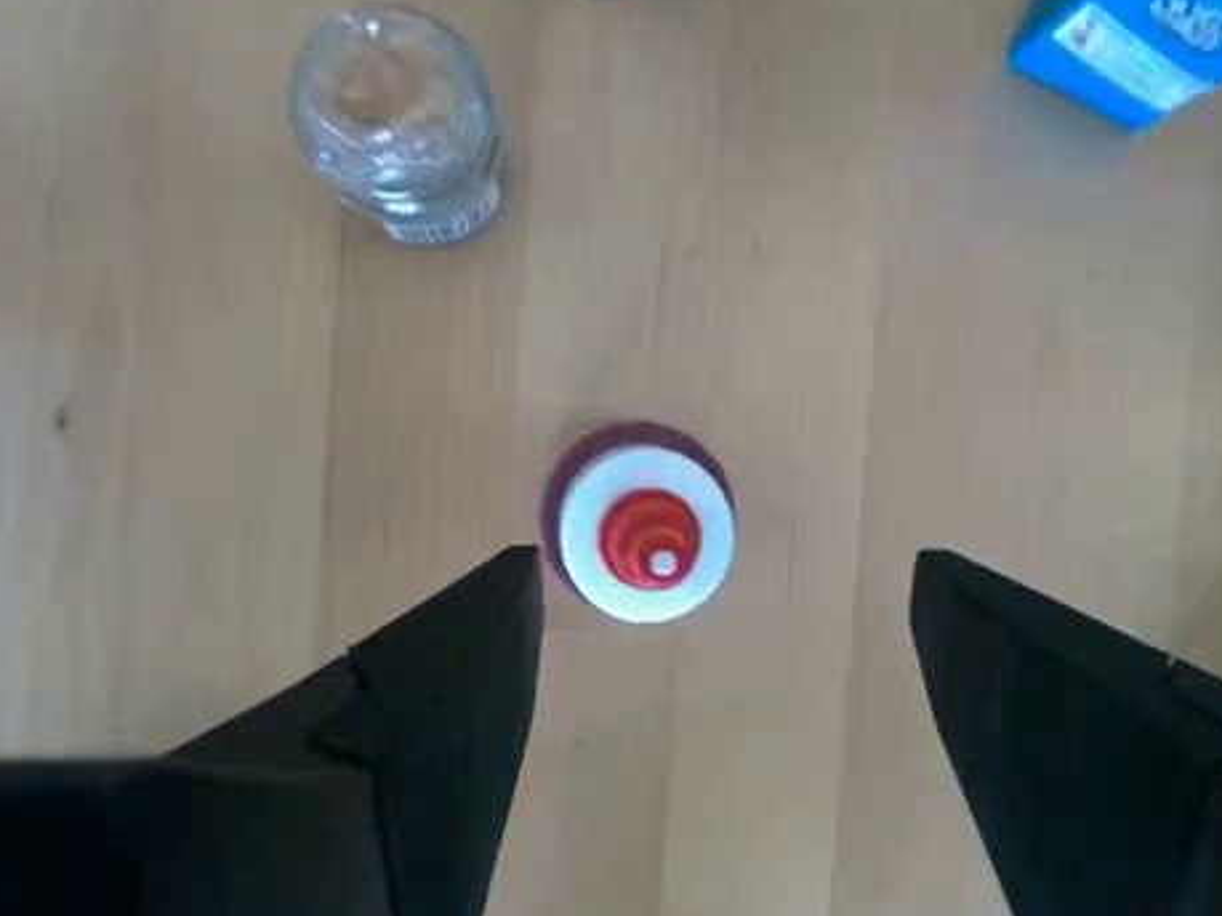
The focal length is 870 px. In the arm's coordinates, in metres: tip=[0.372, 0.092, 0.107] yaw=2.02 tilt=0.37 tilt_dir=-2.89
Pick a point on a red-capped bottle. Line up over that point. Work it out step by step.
Red-capped bottle: at (648, 536)
Going straight down, the gripper lands at: (718, 564)
Offset right in the picture ≈ -0.010 m
Offset up in the picture ≈ 0.004 m
Picture right, in the arm's axes = (cos(yaw), sin(yaw)) = (cos(2.02), sin(2.02)) = (-0.434, 0.901)
Picture up, in the arm's axes = (-sin(yaw), cos(yaw)) = (-0.901, -0.434)
Move = offset right × picture right + offset up × picture up = -0.010 × (-0.434, 0.901) + 0.004 × (-0.901, -0.434) = (0.001, -0.011) m
Target = tip + move = (0.372, 0.092) + (0.001, -0.011) = (0.373, 0.081) m
Length of the move = √(0.001² + (-0.011)²) = 0.011 m
Lined up before moving (within 0.02 m)? 0.011 < 0.02, so yes
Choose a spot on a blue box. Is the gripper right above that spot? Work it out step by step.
Blue box: at (1194, 30)
Going straight down, the gripper lands at: (718, 564)
Offset right in the picture ≈ 0.111 m
Offset up in the picture ≈ 0.106 m
Picture right, in the arm's axes = (cos(yaw), sin(yaw)) = (cos(2.02), sin(2.02)) = (-0.434, 0.901)
Picture up, in the arm's axes = (-sin(yaw), cos(yaw)) = (-0.901, -0.434)
Move = offset right × picture right + offset up × picture up = 0.111 × (-0.434, 0.901) + 0.106 × (-0.901, -0.434) = (-0.144, 0.054) m
Target = tip + move = (0.372, 0.092) + (-0.144, 0.054) = (0.228, 0.146) m
Length of the move = √((-0.144)² + 0.054²) = 0.154 m
Lined up (within 0.02 m)? 0.154 ≥ 0.02, so no
